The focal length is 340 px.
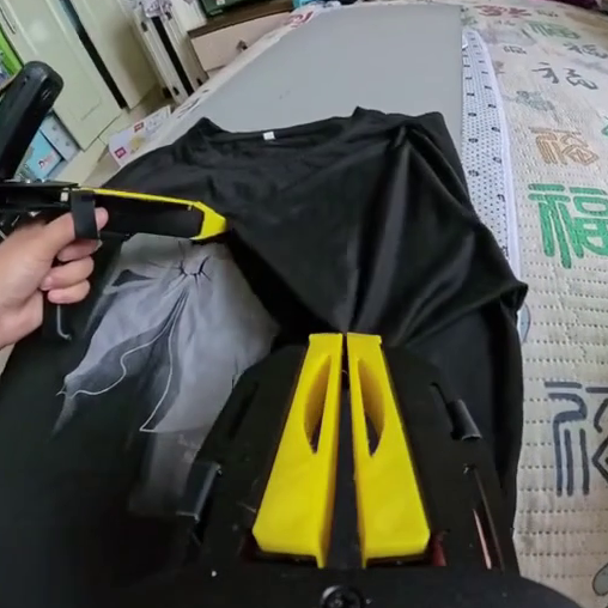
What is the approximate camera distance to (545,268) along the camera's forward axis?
0.214 m

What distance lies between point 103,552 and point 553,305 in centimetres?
35.0

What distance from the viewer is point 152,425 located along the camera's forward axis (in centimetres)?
20.8

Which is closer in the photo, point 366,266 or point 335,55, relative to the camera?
point 366,266

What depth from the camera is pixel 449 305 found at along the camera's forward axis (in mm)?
203

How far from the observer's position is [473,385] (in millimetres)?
178

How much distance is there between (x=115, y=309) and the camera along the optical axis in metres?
0.292

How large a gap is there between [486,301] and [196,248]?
24.8 centimetres

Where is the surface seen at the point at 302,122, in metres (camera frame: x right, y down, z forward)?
(-0.007, -0.233, 0.403)

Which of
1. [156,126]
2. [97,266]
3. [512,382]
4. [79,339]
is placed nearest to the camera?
[512,382]

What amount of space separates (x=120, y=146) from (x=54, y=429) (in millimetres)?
1817

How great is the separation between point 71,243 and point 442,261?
0.877 feet

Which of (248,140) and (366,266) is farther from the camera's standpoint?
(248,140)

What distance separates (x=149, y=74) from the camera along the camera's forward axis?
2.037m

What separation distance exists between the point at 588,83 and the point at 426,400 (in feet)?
2.131

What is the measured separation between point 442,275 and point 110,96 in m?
2.551

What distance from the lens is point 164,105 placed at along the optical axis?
215.6cm

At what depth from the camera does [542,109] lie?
0.334 meters

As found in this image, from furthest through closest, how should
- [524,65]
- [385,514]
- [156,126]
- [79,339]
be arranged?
1. [156,126]
2. [524,65]
3. [79,339]
4. [385,514]

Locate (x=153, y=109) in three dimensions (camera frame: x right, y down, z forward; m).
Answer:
(-1.124, -1.435, 2.160)

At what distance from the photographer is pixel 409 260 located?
0.756 feet

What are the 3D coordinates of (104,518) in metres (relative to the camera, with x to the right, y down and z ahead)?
(-0.137, 0.135, 0.173)

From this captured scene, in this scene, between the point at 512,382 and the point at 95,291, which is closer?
the point at 512,382
